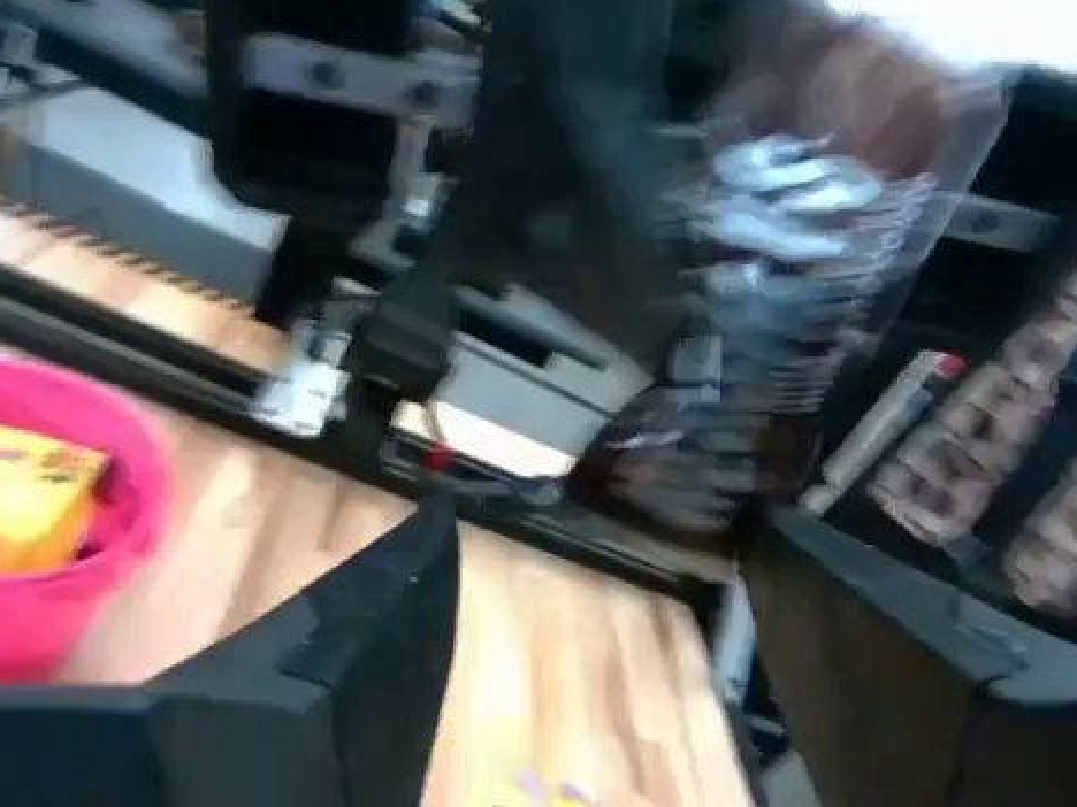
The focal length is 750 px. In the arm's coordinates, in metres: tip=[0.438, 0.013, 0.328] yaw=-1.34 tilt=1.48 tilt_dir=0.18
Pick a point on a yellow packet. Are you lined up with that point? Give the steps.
Yellow packet: at (8, 490)
Where the gripper would land if lowered vertically: (604, 530)
Gap right in the image: about -0.179 m
Gap up in the image: about 0.224 m
Image right, in the arm's axes = (cos(yaw), sin(yaw)) = (cos(-1.34), sin(-1.34)) = (0.229, -0.973)
Image up, in the arm's axes = (-sin(yaw), cos(yaw)) = (0.973, 0.229)
Move = gap right * image right + gap up * image up = -0.179 * (0.229, -0.973) + 0.224 * (0.973, 0.229) = (0.177, 0.225) m
Target = tip + move = (0.438, 0.013) + (0.177, 0.225) = (0.615, 0.238) m
Length of the move = sqrt(0.177^2 + 0.225^2) = 0.286 m
Lined up (within 0.02 m)? 0.286 >= 0.02, so no
